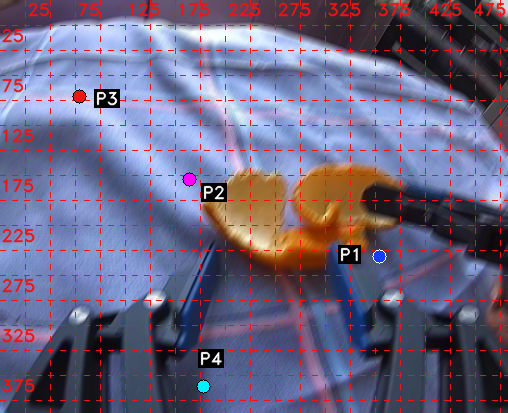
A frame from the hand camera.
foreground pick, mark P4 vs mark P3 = mark P4
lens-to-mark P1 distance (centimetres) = 16.1
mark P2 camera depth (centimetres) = 15.0
